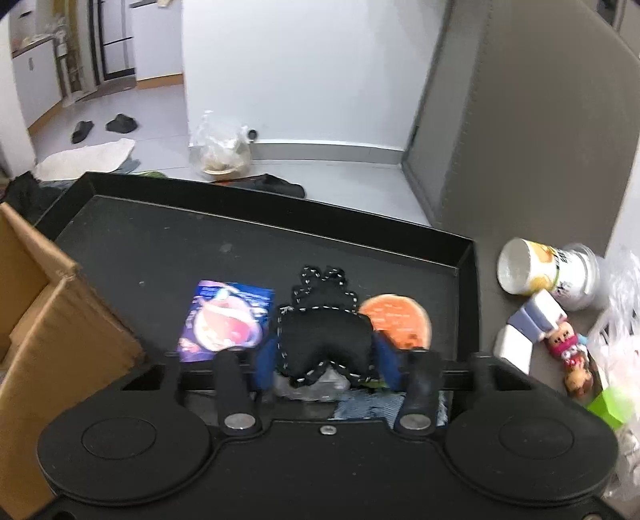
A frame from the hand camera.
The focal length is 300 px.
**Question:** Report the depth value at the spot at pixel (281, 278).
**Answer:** 219 millimetres

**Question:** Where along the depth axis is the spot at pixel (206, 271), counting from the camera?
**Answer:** 219 millimetres

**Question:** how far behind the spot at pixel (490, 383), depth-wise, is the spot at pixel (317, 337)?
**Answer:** 59 millimetres

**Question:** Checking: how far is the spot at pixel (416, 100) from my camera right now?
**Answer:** 1054 millimetres

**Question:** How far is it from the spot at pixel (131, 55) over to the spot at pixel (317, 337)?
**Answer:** 3171 millimetres

